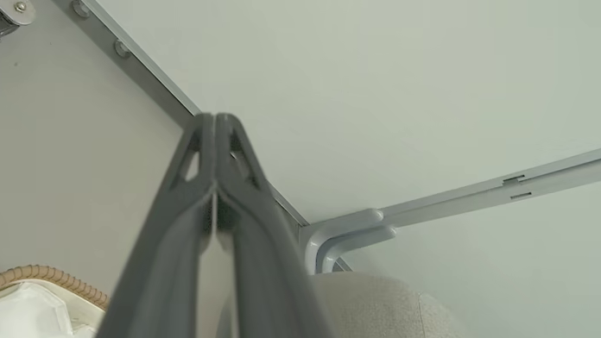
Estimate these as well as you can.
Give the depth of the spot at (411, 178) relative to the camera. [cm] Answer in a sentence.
The depth of the spot at (411, 178) is 85.4cm.
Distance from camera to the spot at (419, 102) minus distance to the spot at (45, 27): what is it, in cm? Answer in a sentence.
Relative to the camera, the spot at (419, 102) is deeper than the spot at (45, 27) by 15.1cm.
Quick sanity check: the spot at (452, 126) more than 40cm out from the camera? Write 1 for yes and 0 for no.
1
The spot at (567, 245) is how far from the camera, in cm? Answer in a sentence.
Relative to the camera, the spot at (567, 245) sits at a depth of 97.8cm.
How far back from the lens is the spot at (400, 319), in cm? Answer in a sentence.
The distance between the lens and the spot at (400, 319) is 62.6cm.
